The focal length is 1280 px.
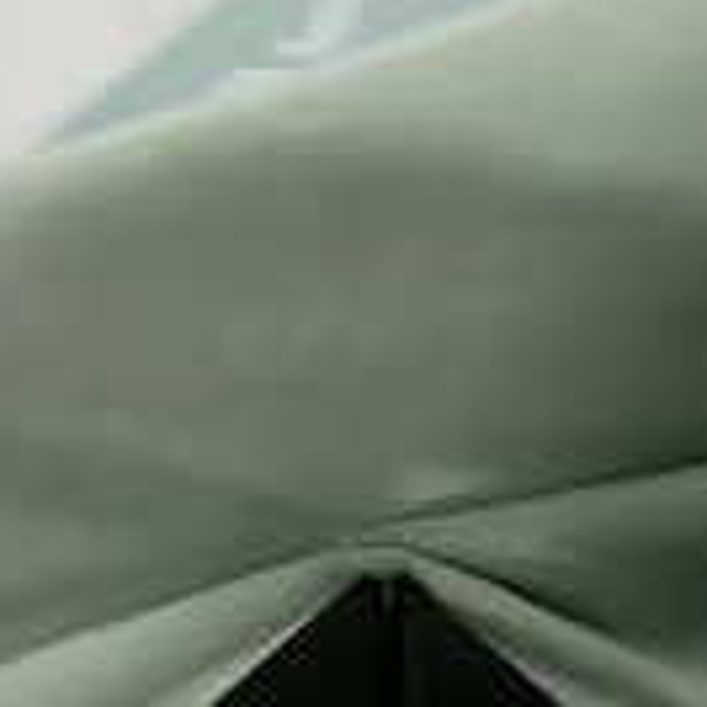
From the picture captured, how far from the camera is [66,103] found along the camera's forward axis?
24.4 cm

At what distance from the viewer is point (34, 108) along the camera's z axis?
24.0cm

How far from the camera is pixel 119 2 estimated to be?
0.250 m

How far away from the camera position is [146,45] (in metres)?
0.252

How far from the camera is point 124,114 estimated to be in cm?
24.8

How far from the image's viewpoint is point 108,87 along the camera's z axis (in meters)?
0.248

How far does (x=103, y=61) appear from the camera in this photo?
24.8cm
